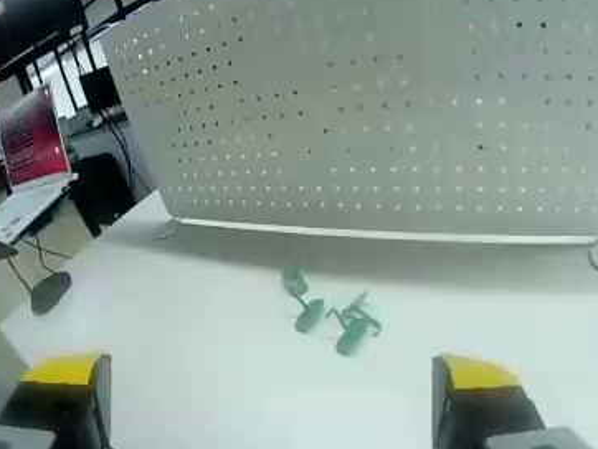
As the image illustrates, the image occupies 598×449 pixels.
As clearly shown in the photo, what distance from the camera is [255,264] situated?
1.564 ft

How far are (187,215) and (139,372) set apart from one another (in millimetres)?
326

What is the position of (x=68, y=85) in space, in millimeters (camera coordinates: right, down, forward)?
(-3540, -2118, 4227)

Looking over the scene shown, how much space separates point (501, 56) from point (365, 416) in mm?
351

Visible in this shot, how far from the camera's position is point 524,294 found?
12.35 inches

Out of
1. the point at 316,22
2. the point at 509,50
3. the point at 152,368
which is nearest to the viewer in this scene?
the point at 509,50

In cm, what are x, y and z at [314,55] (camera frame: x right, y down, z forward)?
(2.0, -18.4, 35.0)

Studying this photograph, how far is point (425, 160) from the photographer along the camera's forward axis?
374 millimetres

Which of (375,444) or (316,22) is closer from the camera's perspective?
(375,444)

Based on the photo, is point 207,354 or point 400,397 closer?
point 400,397

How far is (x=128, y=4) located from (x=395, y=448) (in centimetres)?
512.6

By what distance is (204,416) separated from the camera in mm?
289

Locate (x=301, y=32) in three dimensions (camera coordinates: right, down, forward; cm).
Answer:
(0.6, -20.7, 33.8)

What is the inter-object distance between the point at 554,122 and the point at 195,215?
55.9cm

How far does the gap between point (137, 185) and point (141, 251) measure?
212.0 cm

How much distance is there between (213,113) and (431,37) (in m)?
0.30

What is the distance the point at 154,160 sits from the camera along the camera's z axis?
0.56m

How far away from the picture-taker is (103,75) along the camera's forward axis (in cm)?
234.4

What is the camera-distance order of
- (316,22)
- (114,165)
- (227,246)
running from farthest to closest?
(114,165)
(227,246)
(316,22)

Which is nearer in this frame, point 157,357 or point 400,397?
point 400,397

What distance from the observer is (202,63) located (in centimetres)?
40.9

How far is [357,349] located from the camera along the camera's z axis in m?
0.33

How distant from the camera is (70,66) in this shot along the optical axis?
408.8 centimetres
